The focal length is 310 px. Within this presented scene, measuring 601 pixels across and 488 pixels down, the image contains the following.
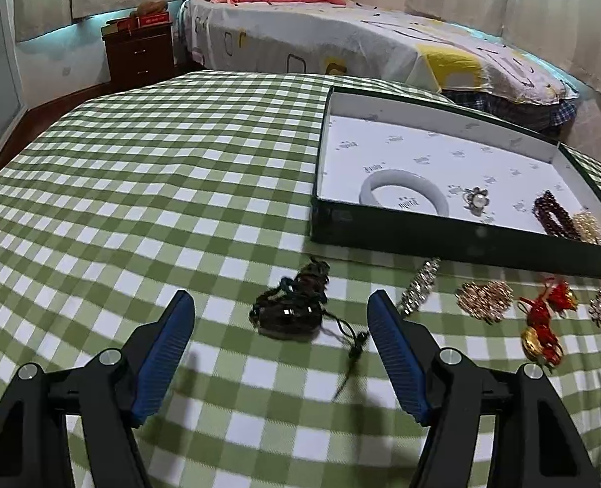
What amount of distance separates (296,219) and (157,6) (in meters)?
2.065

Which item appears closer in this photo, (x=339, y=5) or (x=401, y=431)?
(x=401, y=431)

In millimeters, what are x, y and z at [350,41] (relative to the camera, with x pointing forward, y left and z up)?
(554, -116, 434)

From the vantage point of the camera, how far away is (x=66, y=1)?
3.384 ft

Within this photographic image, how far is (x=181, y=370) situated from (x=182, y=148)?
204 mm

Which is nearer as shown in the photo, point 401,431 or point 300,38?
point 401,431

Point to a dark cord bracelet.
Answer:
(292,303)

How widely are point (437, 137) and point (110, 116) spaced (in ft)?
1.320

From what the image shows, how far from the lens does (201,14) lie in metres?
1.296

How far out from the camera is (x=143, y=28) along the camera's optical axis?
4.396ft

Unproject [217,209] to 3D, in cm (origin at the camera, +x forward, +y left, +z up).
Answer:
(20.4, 5.7, 2.3)

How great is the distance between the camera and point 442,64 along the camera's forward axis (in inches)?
18.37

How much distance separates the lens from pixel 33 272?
5.87 inches

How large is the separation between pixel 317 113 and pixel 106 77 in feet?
7.357

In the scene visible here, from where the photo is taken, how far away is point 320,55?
2.113 ft

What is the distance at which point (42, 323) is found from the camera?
0.414 feet

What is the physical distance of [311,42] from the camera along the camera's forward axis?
2.144 ft

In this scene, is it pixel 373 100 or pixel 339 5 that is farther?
pixel 339 5
